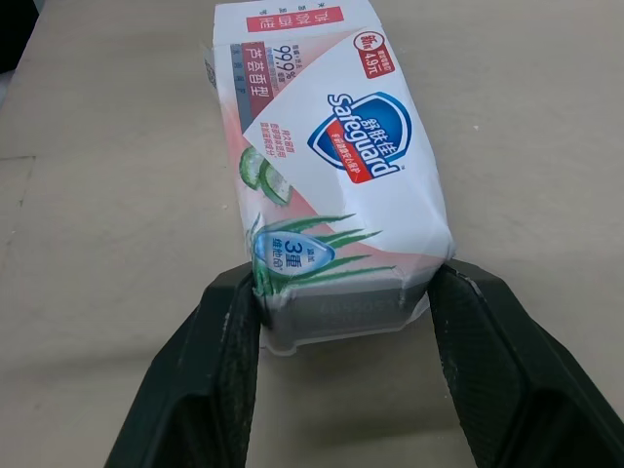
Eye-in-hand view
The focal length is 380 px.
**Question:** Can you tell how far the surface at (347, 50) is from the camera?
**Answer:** 5.0 in

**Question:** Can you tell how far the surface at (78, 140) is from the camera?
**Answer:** 6.1 in

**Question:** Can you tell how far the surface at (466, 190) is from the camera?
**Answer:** 5.3 in

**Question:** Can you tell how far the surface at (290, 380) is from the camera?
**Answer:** 4.0 in

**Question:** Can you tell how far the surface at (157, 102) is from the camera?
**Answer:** 6.5 in

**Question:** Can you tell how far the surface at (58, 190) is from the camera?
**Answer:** 5.7 in

